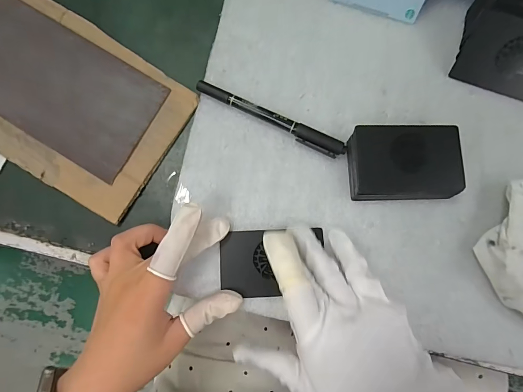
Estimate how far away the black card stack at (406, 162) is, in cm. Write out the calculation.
Edges: (347, 162), (463, 162)
True span parallel to the image plane: about 9.6 cm
Apparent span = 463 - 347 = 116 px
Focal length: about 320 px
Depth = focal length * true span / apparent span = 320 * 9.6 / 116 = 26.5 cm
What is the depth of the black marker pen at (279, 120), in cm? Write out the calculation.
Edges: (196, 86), (345, 153)
True span parallel to the image plane: about 14.1 cm
Apparent span = sqrt((345 - 196)^2 + (153 - 86)^2) = 163 px
Depth = focal length * true span / apparent span = 320 * 14.1 / 163 = 27.7 cm
